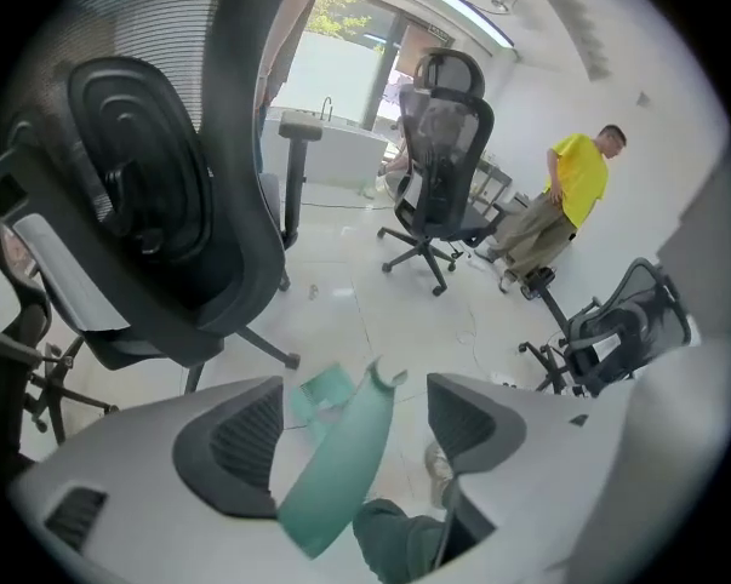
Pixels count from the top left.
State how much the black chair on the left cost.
Can't tell the price from a photo.
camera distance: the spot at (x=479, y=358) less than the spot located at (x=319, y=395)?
No.
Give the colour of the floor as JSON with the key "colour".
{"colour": "white"}
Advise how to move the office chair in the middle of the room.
Push its backrest gently, letting it roll.
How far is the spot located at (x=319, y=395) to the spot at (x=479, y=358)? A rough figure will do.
Approximately 4 ft.
